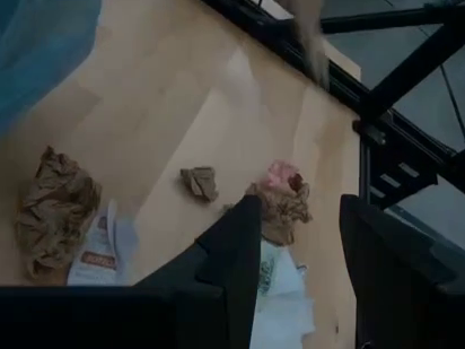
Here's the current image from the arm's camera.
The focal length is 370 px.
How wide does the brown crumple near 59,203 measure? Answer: around 0.049m
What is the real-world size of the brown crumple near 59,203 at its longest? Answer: around 0.083m
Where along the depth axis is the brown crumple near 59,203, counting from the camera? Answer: around 0.266m
